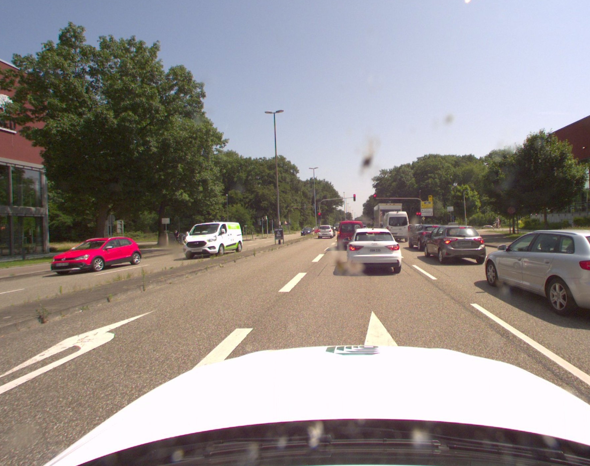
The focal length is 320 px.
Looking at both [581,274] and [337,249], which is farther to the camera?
[337,249]

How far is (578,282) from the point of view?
4.31 m

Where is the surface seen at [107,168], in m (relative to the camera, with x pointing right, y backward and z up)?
(-13.53, -26.56, 4.80)

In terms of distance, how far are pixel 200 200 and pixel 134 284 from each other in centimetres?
3578

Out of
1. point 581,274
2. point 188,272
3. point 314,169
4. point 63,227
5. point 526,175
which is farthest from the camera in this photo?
point 63,227

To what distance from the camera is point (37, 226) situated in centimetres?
3002

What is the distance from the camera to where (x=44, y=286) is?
11.7m

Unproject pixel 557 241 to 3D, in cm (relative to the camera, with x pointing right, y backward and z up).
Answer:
(464, -500, -16)

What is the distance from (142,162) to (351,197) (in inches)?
1386

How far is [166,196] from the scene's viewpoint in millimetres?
30883

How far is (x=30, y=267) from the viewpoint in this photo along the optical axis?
1869 centimetres

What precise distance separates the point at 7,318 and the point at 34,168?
2895 cm

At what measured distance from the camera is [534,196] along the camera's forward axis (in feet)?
69.6

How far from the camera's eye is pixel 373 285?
310 inches

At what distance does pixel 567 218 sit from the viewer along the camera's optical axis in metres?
28.0

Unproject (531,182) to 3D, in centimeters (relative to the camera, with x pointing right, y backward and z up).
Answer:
(1759, -2120, 369)

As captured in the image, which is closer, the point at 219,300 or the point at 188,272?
the point at 219,300

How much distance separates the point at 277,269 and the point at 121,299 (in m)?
5.03

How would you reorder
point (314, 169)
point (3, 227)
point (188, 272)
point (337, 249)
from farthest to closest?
point (314, 169) → point (3, 227) → point (337, 249) → point (188, 272)

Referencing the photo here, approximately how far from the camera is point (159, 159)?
25.6 meters

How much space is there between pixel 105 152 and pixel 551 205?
34.5 m

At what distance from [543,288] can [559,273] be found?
60cm

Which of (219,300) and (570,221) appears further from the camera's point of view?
(570,221)
